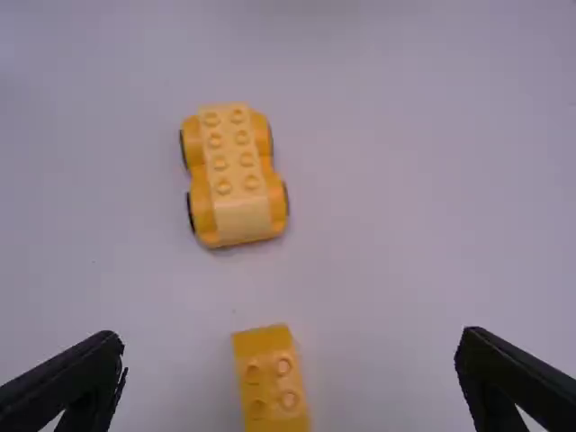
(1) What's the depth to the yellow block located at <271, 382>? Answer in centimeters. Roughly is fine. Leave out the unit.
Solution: 18
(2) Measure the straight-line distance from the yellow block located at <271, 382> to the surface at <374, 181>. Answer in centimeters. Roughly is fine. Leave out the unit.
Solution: 16
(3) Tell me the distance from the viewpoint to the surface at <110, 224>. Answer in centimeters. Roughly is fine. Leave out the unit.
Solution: 23
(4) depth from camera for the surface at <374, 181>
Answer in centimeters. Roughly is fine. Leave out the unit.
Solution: 27
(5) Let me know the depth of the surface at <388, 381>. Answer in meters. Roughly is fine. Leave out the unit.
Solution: 0.21
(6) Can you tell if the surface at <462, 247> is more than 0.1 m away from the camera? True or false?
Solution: True
